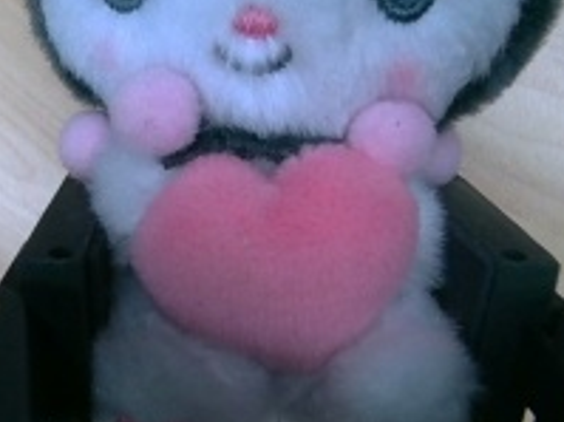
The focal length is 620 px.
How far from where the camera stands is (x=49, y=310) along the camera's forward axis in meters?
0.072

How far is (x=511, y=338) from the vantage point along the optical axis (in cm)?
7.9

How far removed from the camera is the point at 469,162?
0.210 meters

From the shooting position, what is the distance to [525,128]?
0.687 ft

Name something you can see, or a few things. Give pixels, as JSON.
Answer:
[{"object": "plush toy", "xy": [276, 171]}]

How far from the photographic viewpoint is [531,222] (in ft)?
0.694

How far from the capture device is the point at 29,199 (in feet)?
0.688

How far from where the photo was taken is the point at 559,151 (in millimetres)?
210

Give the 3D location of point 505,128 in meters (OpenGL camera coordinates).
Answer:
(0.072, 0.027, -0.209)

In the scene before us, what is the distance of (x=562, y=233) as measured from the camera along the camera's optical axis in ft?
0.696
